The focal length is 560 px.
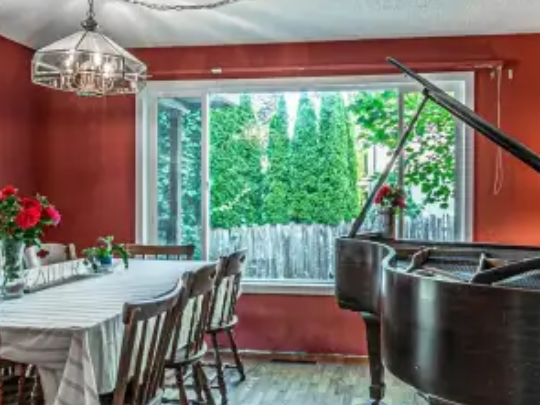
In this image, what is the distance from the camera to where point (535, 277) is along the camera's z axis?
2.08 m

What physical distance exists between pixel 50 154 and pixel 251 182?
66.7 inches

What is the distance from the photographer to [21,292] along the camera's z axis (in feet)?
8.49

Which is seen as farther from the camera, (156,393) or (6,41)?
(6,41)

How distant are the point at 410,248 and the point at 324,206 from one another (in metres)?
1.38

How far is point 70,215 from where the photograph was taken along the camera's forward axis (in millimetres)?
4743

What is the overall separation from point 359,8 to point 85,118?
2.44m

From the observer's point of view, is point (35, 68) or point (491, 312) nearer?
point (491, 312)

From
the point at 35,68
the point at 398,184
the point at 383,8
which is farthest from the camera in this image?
the point at 398,184

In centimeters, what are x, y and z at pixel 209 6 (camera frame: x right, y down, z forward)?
(-36, -122, 352)

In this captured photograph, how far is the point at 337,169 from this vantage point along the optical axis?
4288 mm

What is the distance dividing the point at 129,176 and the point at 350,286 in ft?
7.74

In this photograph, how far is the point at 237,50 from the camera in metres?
4.40

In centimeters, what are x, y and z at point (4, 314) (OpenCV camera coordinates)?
(-98, 42, 220)

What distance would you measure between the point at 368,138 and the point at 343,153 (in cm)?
23

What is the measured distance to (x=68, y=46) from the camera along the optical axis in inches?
111

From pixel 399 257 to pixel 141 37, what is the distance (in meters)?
2.70

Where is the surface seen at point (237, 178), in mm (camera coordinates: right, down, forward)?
(-246, -191, 4495)

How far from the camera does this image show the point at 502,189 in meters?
3.91

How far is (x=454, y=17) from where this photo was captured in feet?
11.8

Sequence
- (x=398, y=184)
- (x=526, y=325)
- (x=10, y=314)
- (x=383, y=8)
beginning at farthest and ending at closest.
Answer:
1. (x=398, y=184)
2. (x=383, y=8)
3. (x=10, y=314)
4. (x=526, y=325)

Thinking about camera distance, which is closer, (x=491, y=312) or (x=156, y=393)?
(x=491, y=312)

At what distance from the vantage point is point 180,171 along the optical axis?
15.3 feet
